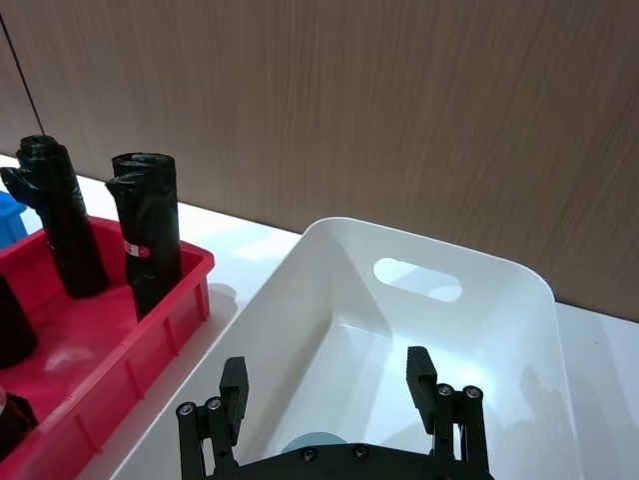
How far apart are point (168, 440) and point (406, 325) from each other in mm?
246

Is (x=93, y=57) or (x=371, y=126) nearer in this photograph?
(x=371, y=126)

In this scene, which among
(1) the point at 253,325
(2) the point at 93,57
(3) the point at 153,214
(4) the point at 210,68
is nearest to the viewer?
(1) the point at 253,325

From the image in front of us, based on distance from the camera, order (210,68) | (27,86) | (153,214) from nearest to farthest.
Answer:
(153,214) → (210,68) → (27,86)

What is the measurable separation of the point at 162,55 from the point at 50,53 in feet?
0.579

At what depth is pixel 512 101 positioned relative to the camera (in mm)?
352

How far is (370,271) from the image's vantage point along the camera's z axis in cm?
36.3

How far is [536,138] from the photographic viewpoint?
0.362m

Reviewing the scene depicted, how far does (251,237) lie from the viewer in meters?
0.519

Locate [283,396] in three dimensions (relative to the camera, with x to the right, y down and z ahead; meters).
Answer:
(-0.029, 0.131, 0.329)

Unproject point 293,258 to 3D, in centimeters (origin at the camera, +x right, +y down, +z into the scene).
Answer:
(-2.0, 1.4, 31.2)

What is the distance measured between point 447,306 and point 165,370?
0.847 feet

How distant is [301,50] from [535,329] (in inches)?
13.08

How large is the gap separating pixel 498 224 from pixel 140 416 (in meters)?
0.390

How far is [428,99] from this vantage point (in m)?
0.378

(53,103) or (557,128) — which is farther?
(53,103)

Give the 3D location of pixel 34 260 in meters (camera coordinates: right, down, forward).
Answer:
(-0.271, 0.019, 0.373)

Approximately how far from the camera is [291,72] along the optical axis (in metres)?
0.413

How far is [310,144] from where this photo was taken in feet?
1.490

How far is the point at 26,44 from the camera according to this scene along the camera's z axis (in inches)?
20.10

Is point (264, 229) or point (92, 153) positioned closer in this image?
point (264, 229)

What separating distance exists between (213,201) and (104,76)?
0.207 m

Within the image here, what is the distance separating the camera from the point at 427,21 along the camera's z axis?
0.341 m
